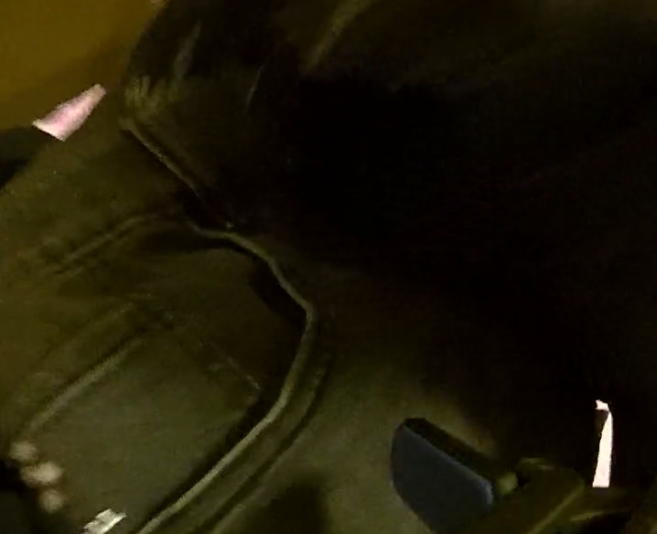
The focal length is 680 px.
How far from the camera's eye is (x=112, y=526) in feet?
0.464

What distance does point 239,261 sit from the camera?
0.186 m

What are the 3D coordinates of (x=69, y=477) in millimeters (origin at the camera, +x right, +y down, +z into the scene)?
(-61, 51, 147)

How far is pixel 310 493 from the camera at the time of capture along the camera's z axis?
158mm

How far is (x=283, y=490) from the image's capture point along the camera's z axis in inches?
6.15

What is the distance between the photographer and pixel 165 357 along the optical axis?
165 millimetres

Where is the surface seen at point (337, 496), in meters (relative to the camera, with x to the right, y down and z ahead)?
(0.004, 0.056, 0.159)

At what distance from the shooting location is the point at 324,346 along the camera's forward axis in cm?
17.4

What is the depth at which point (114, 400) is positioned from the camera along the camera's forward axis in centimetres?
15.8

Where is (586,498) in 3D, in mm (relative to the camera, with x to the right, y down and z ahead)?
(40, 34, 91)

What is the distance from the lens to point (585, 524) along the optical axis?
0.288 ft

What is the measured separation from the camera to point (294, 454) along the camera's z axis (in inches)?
6.29
